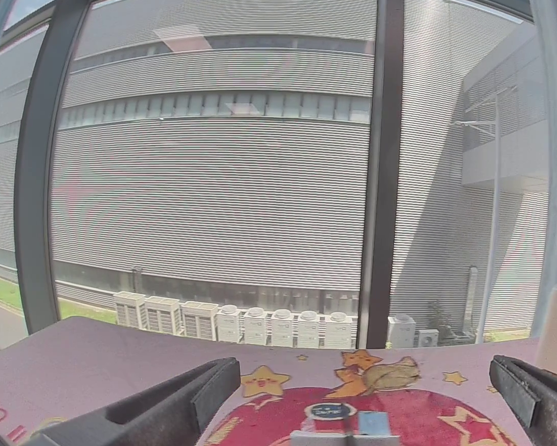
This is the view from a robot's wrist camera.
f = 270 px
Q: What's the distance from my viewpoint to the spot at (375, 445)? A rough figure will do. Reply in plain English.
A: The depth is 22 cm.
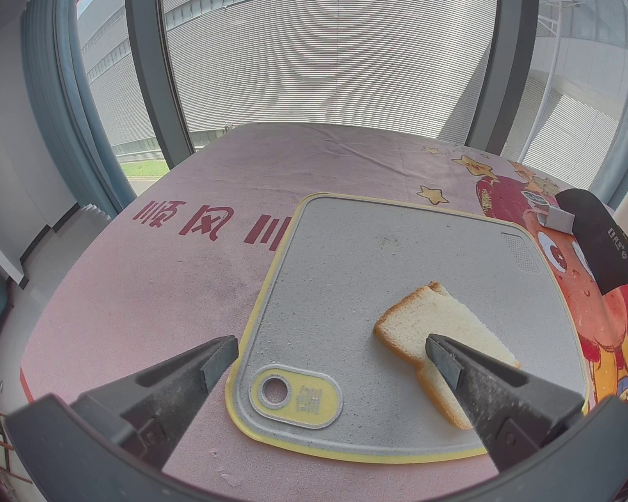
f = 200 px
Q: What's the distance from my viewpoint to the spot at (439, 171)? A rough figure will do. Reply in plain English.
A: The depth is 26 cm.
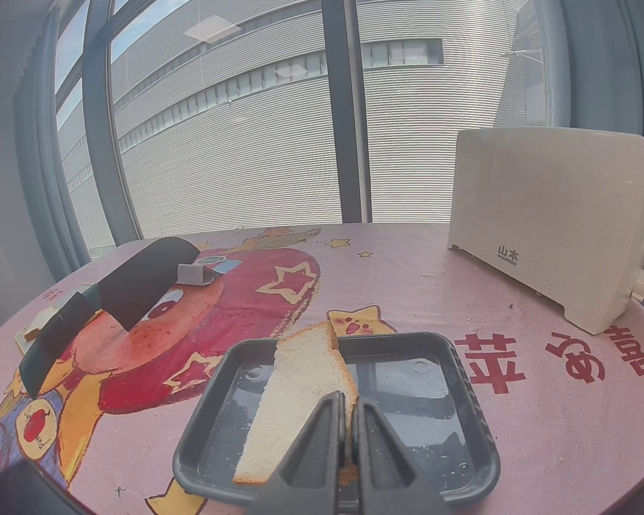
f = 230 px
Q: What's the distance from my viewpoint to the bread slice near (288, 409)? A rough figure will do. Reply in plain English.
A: The depth is 9 cm.
